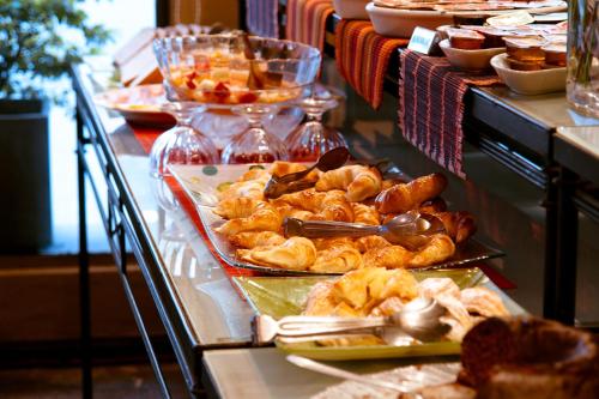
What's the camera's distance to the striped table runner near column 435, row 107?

Looks like 2.26m.

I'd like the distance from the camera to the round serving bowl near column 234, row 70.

Approximately 3.10m.

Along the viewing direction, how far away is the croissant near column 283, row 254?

I'd say 2.11m.

